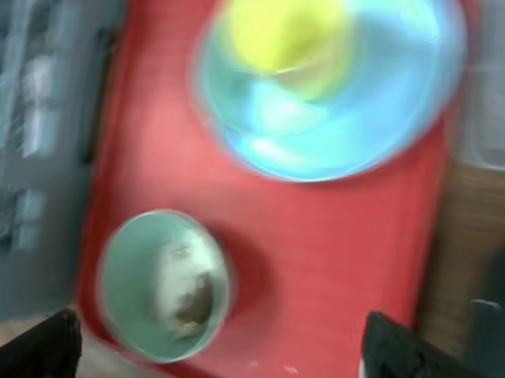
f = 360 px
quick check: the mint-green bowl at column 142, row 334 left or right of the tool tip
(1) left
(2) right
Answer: (1)
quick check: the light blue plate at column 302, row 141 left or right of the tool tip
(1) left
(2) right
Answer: (2)
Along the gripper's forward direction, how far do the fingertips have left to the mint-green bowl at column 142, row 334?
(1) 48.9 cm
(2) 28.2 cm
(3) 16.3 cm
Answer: (3)
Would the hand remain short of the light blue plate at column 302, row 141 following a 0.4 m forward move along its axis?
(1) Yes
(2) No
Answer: (2)
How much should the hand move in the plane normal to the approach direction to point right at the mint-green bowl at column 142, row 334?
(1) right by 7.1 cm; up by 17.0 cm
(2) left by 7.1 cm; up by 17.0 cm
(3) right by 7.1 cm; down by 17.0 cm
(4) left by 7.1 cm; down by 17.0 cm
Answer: (4)
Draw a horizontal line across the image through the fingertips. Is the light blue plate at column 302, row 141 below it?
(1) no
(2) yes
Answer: (1)
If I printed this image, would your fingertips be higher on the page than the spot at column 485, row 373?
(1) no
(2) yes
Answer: (2)
